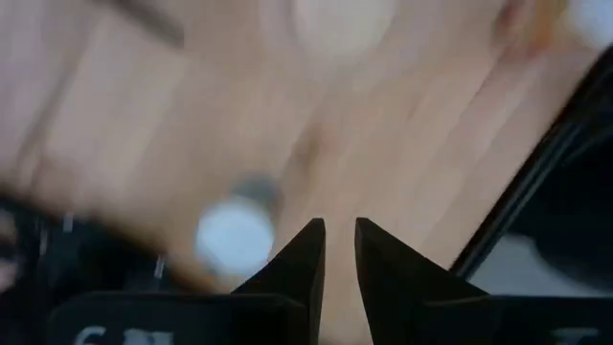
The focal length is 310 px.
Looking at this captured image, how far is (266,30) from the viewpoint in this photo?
318mm

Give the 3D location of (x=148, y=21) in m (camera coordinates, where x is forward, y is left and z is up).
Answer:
(0.311, 0.162, 0.156)

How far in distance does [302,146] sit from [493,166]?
0.748 ft

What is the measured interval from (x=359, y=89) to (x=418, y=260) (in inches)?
11.31

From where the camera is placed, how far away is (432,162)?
14.09 inches

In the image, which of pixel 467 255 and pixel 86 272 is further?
pixel 467 255

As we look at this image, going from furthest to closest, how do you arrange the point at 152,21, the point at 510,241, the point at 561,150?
the point at 510,241 > the point at 561,150 > the point at 152,21

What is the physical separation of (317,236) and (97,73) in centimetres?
34.1

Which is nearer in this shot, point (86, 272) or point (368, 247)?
point (368, 247)

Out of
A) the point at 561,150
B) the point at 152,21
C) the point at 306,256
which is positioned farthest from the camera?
the point at 561,150

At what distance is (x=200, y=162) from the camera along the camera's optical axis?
13.45 inches

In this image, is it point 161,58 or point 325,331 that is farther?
point 325,331

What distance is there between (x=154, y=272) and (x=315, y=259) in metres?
0.339

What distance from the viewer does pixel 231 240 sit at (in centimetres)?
25.7

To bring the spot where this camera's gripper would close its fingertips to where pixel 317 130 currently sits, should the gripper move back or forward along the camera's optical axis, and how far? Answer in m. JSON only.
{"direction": "forward", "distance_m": 0.233}

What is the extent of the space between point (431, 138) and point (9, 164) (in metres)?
0.463

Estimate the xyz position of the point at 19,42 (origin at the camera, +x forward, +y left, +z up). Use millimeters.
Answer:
(308, 290, 133)

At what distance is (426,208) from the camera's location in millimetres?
368

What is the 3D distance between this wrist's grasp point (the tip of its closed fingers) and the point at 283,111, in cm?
24.6

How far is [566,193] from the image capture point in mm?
356

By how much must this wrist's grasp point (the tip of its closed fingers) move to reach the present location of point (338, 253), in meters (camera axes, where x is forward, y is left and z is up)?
(0.263, -0.025, -0.075)

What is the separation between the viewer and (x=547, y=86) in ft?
1.145

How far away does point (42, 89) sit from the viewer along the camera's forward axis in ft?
1.040

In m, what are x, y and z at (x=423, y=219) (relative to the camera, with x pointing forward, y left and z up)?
(0.371, -0.137, -0.053)

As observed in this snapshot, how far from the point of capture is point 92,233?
1.097 feet

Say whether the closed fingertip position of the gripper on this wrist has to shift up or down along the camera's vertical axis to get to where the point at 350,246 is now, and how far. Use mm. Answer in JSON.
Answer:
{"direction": "down", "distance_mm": 66}

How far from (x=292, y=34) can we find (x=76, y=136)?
25.4 centimetres
